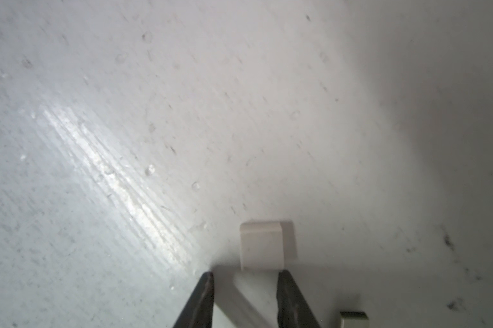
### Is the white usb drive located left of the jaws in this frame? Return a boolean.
False

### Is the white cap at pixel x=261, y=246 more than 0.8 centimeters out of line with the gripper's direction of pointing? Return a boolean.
True

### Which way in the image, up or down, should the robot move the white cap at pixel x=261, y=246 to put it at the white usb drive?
Down.

